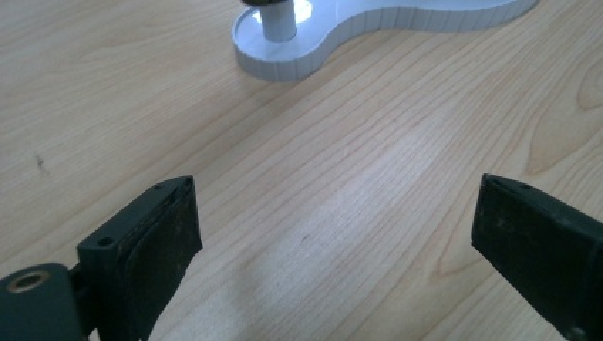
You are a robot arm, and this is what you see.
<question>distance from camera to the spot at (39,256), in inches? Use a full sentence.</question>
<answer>The range from the camera to the spot at (39,256) is 5.4 in.</answer>
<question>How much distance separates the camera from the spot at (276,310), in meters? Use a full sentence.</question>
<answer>The range from the camera to the spot at (276,310) is 0.123 m.</answer>
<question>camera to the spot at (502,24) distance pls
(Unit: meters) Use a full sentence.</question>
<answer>The camera sees the spot at (502,24) at a depth of 0.196 m.</answer>
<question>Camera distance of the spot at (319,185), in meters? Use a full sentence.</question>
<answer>The distance between the lens and the spot at (319,185) is 0.148 m.</answer>
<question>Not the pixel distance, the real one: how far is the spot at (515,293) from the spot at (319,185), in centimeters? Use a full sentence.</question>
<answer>The distance separating the spot at (515,293) and the spot at (319,185) is roughly 9.1 cm.</answer>
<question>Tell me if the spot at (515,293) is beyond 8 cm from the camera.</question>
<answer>yep</answer>
